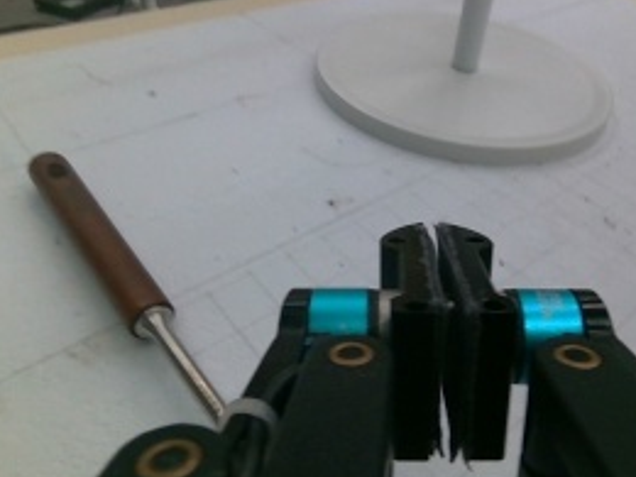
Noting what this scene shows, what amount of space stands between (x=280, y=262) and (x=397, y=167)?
99mm

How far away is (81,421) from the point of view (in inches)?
7.34

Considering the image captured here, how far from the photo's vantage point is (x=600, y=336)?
7.5 centimetres

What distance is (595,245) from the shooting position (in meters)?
0.254

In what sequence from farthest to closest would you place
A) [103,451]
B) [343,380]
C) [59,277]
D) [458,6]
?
1. [458,6]
2. [59,277]
3. [103,451]
4. [343,380]

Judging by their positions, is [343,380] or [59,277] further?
[59,277]

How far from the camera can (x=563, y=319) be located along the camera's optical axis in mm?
77

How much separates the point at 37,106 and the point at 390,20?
263 mm

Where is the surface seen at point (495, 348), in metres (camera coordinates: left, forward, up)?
(-0.026, 0.075, -0.016)

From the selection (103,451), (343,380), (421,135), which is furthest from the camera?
(421,135)

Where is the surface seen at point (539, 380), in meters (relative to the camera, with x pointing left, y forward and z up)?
(-0.030, 0.068, -0.019)

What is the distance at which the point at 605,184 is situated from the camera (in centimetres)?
29.3

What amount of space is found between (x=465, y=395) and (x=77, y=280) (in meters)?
0.199

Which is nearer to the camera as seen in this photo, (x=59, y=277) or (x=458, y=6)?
(x=59, y=277)

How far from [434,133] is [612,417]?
0.266 metres

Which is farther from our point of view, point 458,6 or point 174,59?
point 458,6

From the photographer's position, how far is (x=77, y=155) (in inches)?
11.95

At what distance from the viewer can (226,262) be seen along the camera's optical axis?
244 mm

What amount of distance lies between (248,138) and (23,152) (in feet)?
0.388

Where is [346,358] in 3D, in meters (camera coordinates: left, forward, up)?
(-0.004, 0.071, -0.016)

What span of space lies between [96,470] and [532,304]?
153 mm

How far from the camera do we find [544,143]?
303mm

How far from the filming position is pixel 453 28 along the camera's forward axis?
0.426 metres
